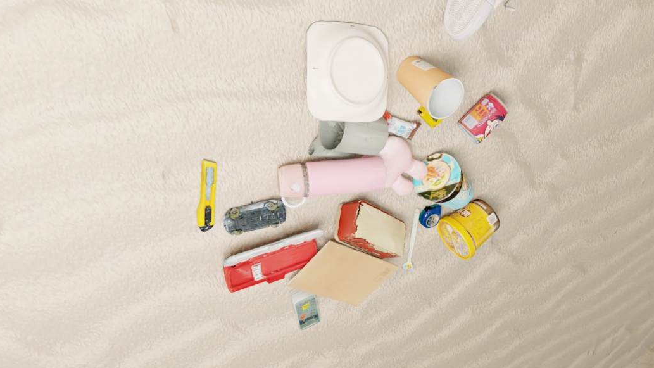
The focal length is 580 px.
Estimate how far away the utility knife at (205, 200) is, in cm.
103.2
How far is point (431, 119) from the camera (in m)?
1.16
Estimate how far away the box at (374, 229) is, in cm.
124.0
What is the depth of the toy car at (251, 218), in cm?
110.1
